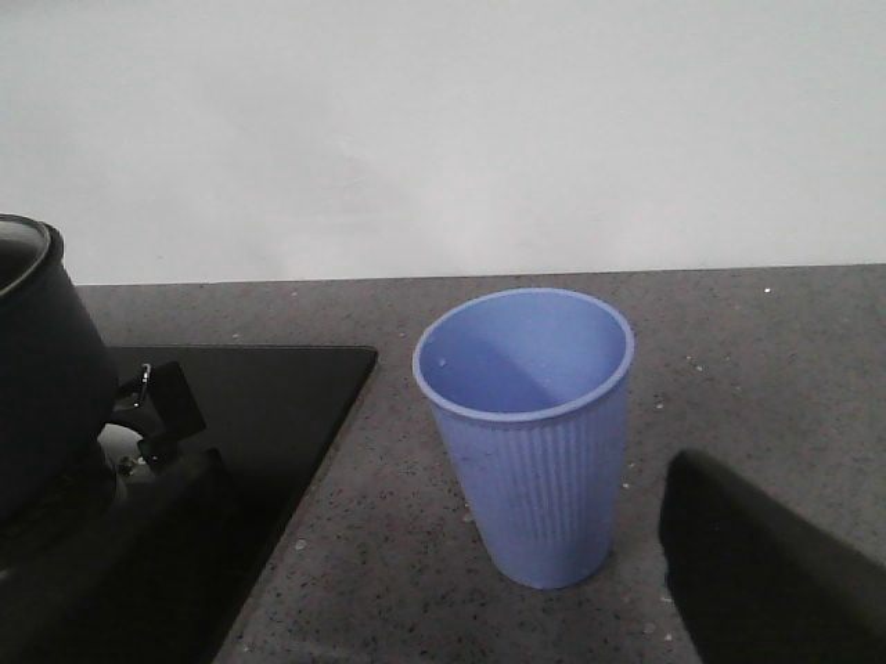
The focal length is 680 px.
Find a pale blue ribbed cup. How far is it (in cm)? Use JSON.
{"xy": [521, 370], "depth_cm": 29.8}
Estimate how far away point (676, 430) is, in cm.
35.2
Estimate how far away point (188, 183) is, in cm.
54.2
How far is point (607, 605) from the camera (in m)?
0.276
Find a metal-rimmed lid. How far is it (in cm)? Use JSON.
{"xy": [25, 241], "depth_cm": 32.3}
